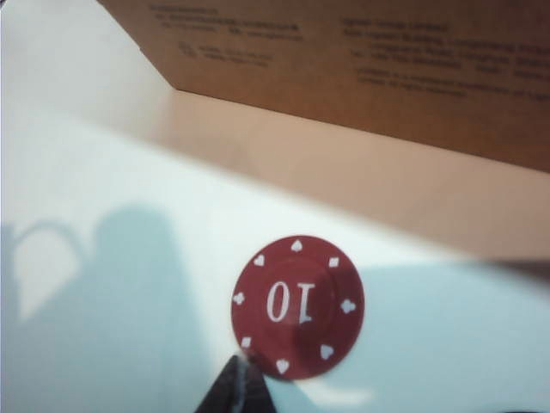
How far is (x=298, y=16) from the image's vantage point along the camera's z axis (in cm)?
9.2

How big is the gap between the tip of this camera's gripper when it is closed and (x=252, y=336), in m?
0.014

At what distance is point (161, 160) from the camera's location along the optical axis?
15.3cm

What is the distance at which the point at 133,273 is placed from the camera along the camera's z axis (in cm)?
13.6

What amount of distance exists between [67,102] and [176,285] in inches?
4.99

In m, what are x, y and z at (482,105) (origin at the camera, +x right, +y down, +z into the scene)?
(0.045, -0.022, 0.087)

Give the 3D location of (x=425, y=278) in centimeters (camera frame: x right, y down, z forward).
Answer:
(3.7, 1.8, 9.8)

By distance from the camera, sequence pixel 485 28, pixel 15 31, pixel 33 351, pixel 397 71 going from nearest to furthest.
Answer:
pixel 485 28 → pixel 397 71 → pixel 33 351 → pixel 15 31

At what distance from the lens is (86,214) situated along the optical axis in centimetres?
15.8

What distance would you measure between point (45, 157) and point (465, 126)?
18.0 cm

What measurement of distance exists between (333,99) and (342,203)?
31 millimetres

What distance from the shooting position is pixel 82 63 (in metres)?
0.206

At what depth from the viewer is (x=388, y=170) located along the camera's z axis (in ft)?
0.374

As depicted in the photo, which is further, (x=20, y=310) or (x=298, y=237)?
(x=20, y=310)

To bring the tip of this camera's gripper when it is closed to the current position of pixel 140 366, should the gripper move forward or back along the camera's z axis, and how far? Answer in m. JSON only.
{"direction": "forward", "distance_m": 0.025}

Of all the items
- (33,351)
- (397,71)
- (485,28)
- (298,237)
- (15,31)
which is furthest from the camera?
(15,31)

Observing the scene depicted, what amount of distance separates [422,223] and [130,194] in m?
0.108

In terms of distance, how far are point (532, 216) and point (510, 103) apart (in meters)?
0.029

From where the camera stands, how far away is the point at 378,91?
102 mm

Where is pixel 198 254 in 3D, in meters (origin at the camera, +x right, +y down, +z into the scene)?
(-0.027, 0.016, 0.129)

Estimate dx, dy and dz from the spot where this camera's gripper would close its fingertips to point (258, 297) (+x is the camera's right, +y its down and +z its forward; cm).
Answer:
(0.3, -1.0, 1.8)

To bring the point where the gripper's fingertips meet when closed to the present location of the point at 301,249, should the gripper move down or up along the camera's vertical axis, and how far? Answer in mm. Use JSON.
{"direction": "up", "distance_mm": 24}

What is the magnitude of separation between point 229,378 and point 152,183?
0.287ft

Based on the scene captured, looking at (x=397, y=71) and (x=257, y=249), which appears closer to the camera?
(x=397, y=71)

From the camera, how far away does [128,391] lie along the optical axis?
0.119 m

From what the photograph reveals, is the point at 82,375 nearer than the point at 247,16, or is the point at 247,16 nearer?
the point at 247,16

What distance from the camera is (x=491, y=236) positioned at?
3.79 inches
